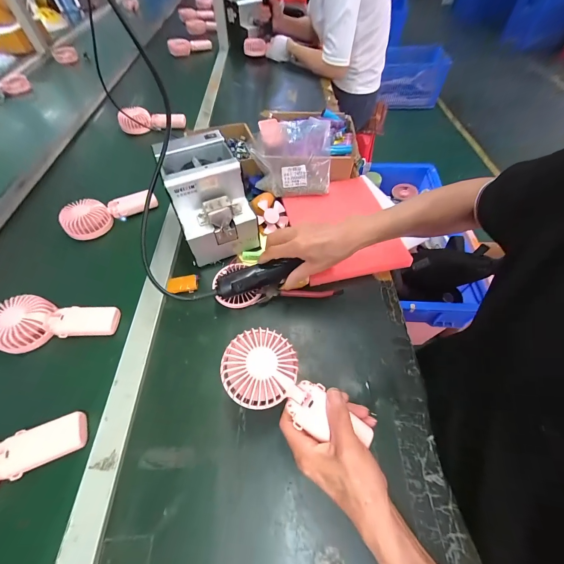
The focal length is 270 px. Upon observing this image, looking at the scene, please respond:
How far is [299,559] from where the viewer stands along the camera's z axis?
284 millimetres

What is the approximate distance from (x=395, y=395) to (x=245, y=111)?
3.376 ft

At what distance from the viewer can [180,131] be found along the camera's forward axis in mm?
805

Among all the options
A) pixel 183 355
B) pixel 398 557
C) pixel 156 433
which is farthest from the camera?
pixel 183 355

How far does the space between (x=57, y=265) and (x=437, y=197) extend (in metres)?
0.800

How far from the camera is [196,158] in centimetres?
46.8

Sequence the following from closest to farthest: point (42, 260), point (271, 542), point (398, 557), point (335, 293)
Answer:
point (398, 557), point (271, 542), point (335, 293), point (42, 260)

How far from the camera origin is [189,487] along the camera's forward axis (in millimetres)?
320

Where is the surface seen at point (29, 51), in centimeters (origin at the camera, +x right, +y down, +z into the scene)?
(-97.8, -89.4, 103.8)

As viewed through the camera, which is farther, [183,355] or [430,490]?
[183,355]

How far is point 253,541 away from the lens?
297 millimetres

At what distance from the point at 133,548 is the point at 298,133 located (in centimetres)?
65.3

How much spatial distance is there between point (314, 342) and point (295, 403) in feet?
0.448

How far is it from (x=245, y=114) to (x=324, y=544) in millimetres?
1155

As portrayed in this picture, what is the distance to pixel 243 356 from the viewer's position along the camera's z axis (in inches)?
11.62

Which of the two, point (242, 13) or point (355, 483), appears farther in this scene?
point (242, 13)

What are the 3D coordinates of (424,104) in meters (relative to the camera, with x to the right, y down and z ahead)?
(0.983, -1.225, 1.851)

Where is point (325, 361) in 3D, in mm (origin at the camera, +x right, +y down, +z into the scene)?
(65, 120, 404)

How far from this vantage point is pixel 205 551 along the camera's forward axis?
292mm

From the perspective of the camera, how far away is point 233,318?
1.455 ft

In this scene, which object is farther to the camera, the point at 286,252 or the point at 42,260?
the point at 42,260

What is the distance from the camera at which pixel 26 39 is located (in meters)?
1.011

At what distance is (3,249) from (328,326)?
0.707 metres
